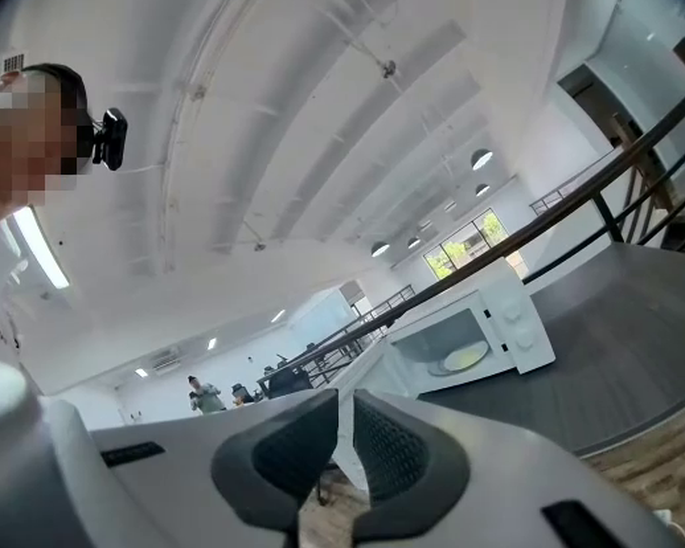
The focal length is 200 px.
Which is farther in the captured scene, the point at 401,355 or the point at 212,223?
the point at 212,223

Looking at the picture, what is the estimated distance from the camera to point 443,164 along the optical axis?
16.728 feet

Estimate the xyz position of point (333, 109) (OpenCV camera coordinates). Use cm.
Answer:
(-14.3, -261.1, 273.7)

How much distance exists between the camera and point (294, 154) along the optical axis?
3140mm

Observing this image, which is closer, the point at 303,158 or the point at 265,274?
the point at 303,158

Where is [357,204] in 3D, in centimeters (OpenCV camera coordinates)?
(41.1, -191.3, 540.1)

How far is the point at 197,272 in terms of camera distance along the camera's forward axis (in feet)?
11.68

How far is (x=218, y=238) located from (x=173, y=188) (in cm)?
175.9

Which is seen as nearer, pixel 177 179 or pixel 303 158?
pixel 177 179

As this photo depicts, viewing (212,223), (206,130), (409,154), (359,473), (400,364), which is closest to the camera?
(359,473)

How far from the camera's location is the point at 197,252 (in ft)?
11.67

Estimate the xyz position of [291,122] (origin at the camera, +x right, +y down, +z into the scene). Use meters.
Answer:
(-0.683, -2.056, 2.368)

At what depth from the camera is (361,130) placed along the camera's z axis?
3.32 meters

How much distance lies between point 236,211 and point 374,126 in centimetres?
301.3

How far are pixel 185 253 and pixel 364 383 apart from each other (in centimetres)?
421.1

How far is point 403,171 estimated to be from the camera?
4873mm

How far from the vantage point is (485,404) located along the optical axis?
0.38m

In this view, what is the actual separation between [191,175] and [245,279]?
2.40 meters

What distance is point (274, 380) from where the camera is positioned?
2.00 m

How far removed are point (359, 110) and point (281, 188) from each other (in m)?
2.00

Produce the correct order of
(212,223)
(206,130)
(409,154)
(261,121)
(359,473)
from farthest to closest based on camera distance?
1. (409,154)
2. (212,223)
3. (261,121)
4. (206,130)
5. (359,473)

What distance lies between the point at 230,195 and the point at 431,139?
4510 millimetres

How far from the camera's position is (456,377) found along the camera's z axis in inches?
20.11
